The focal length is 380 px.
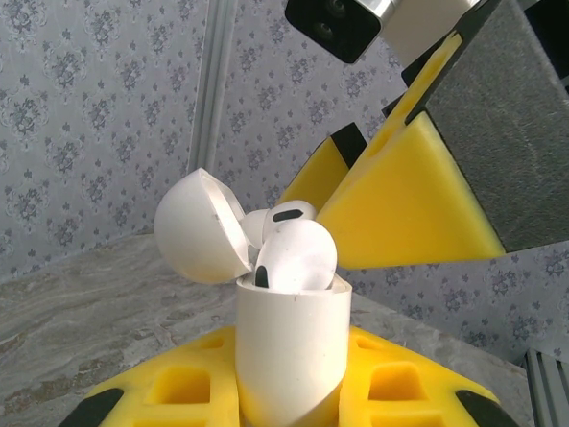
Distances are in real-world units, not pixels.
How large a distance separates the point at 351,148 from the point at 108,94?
0.554 m

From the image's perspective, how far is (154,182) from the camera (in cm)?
76.9

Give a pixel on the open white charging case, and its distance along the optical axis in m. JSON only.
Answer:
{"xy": [292, 358], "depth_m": 0.064}

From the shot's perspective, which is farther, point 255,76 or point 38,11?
point 255,76

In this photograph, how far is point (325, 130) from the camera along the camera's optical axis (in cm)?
68.6

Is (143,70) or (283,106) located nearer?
(143,70)

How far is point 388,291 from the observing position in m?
0.721

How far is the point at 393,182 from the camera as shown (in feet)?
0.237

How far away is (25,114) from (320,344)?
578 mm

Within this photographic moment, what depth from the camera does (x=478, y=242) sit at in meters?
0.071

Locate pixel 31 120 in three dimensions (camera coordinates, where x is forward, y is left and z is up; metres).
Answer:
(0.502, 0.348, 0.128)

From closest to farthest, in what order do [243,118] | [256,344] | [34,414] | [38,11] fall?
[256,344], [34,414], [38,11], [243,118]

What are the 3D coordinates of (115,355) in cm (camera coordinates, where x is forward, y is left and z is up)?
(44.9, 20.4, -17.2)

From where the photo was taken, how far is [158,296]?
1.868ft

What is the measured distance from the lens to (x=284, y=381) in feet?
0.209

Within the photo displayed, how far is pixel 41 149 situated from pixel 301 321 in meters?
0.595

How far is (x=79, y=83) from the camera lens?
547mm
